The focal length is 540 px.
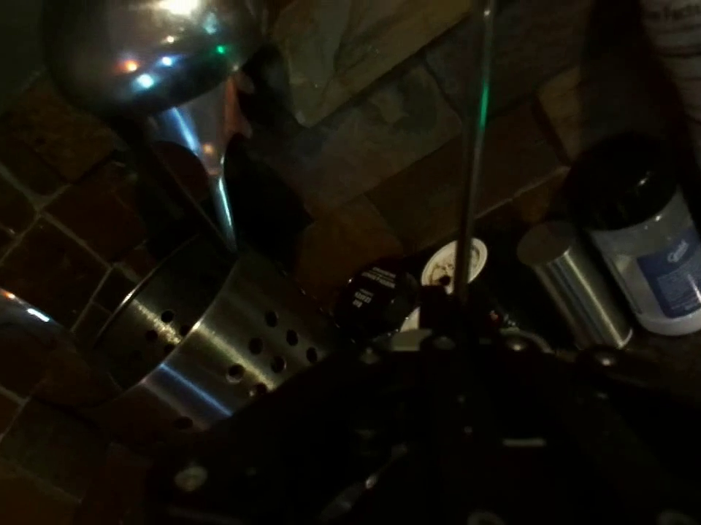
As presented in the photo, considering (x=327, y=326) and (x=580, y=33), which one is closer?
(x=580, y=33)

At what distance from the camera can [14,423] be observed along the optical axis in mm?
252

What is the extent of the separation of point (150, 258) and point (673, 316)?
0.297 metres

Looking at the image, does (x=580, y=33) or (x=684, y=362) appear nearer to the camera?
(x=580, y=33)

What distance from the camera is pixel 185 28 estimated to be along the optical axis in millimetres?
181

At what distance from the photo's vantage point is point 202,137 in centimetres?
25.4

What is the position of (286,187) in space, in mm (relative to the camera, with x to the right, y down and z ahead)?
(-35, -42, 296)

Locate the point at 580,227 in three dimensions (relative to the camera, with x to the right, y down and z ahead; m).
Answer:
(0.114, -0.017, 0.267)

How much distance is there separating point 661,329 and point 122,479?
0.974 feet

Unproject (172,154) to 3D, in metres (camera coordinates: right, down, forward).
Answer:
(-0.088, -0.054, 0.264)

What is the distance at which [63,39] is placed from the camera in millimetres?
181

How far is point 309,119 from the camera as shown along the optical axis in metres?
0.265

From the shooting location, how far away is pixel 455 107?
262mm

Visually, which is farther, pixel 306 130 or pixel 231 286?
pixel 306 130

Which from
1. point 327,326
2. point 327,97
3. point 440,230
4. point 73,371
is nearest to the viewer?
point 73,371

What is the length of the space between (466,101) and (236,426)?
0.692 feet

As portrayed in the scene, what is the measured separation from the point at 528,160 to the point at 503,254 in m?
0.051

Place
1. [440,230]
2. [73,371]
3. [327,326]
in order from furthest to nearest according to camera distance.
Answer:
[440,230]
[327,326]
[73,371]

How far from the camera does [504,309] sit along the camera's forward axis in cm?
29.1

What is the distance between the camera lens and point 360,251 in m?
0.322

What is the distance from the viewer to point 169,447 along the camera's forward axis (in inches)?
9.96

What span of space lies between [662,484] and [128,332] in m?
0.298

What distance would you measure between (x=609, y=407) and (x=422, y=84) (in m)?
0.195
